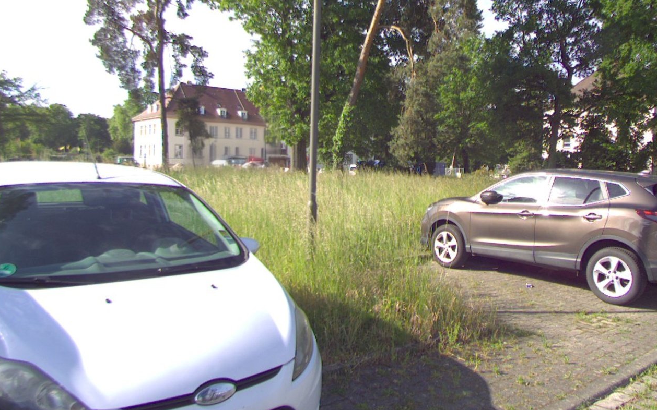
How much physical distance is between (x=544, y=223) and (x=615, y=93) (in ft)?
107

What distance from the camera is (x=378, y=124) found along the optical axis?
3280 centimetres

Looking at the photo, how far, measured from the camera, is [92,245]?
412 centimetres

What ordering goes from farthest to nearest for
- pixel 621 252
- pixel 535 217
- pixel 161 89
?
1. pixel 161 89
2. pixel 535 217
3. pixel 621 252

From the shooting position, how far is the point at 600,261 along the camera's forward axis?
6.21m

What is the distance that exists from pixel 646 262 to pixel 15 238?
20.5 ft

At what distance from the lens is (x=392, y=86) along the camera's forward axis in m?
29.7

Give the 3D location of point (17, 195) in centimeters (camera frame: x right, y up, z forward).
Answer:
(-203, 7, 361)

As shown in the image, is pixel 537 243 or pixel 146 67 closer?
pixel 537 243

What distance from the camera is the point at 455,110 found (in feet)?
200

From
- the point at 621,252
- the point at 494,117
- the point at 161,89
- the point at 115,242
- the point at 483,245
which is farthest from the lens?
the point at 161,89

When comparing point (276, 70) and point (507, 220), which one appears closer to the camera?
point (507, 220)

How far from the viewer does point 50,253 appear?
3839mm

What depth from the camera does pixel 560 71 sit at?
35.1 meters

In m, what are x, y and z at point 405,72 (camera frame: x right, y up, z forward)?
(4.49, 7.34, 29.28)

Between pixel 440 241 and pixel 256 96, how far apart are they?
90.7ft

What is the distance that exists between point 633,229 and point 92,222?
5775mm

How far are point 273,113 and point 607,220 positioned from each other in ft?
96.1

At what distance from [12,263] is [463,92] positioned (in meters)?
55.5

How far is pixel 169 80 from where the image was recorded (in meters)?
45.5

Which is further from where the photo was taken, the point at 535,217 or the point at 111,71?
the point at 111,71

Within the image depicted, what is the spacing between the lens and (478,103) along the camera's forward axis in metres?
60.4

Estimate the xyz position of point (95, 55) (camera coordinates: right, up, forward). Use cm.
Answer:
(-1900, 1195, 4402)
